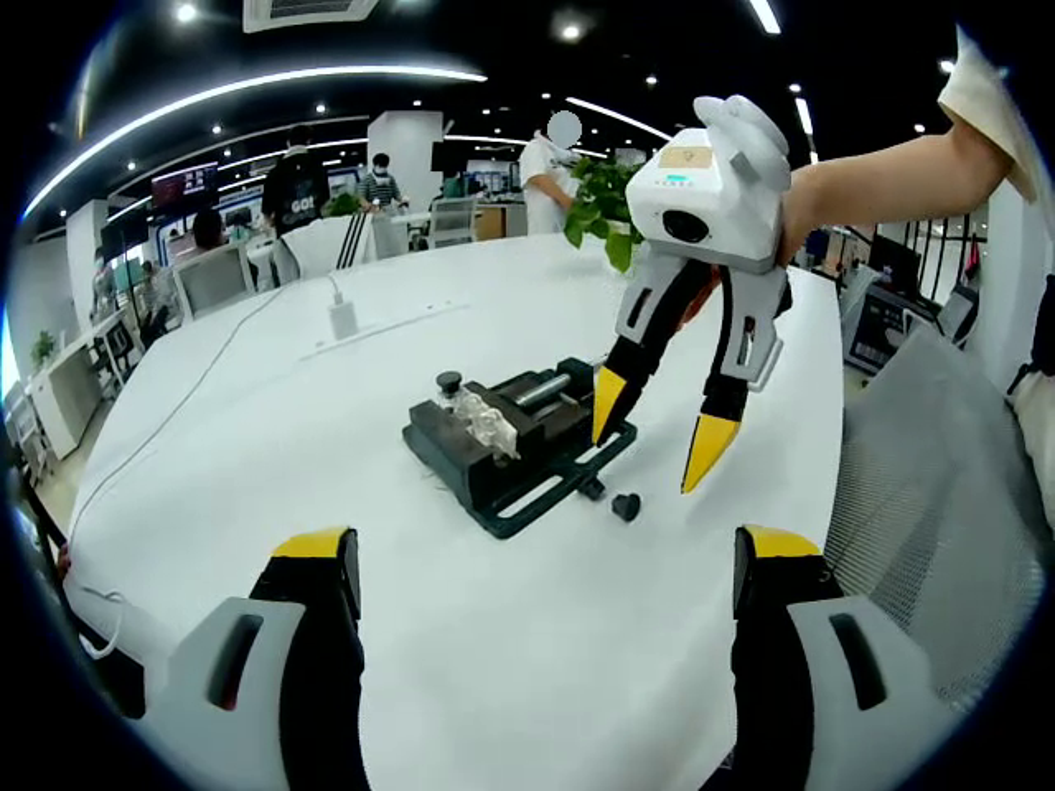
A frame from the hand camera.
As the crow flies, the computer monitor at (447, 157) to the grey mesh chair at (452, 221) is 1.211 meters.
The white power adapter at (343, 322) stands 0.051 meters high.
